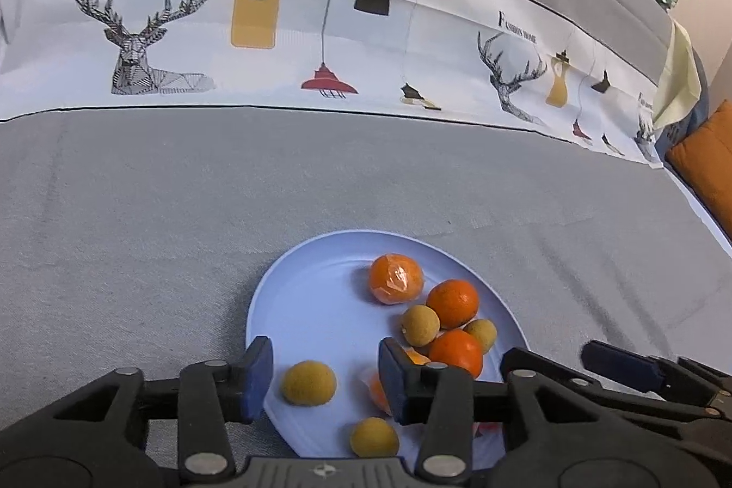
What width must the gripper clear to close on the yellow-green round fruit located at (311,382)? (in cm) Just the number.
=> 3.0
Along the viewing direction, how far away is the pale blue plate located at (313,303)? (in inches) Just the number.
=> 10.6
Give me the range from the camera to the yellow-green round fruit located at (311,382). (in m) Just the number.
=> 0.210
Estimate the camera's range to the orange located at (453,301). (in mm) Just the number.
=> 270
